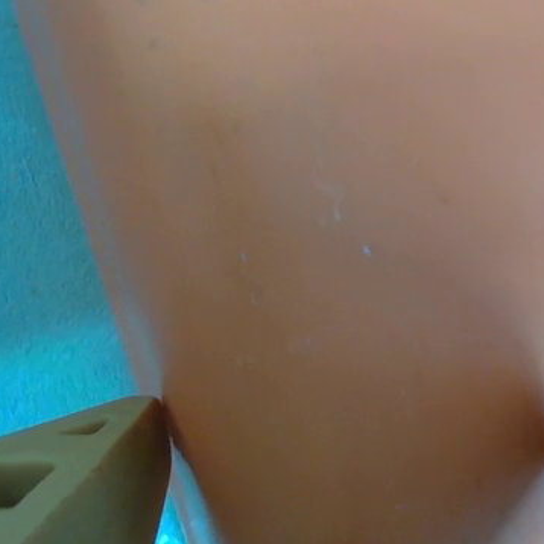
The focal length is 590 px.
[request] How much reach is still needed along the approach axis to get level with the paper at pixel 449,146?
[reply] about 2.0cm
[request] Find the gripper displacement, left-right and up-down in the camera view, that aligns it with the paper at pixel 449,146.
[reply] 1.4cm right / 3.8cm up
